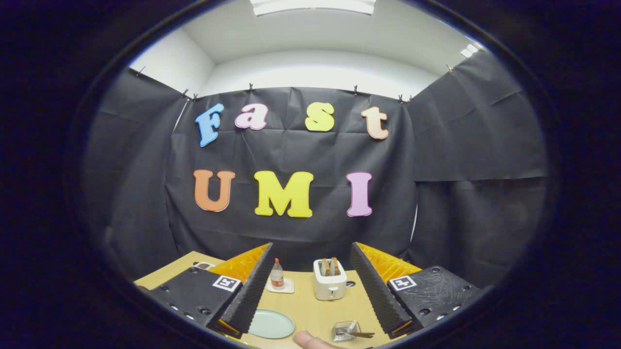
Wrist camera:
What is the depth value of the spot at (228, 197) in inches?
34 in.
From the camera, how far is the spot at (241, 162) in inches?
35 in.
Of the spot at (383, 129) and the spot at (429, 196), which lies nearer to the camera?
The spot at (429, 196).
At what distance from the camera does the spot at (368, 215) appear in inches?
36 in.
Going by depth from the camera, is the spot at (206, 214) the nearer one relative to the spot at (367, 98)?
Yes.
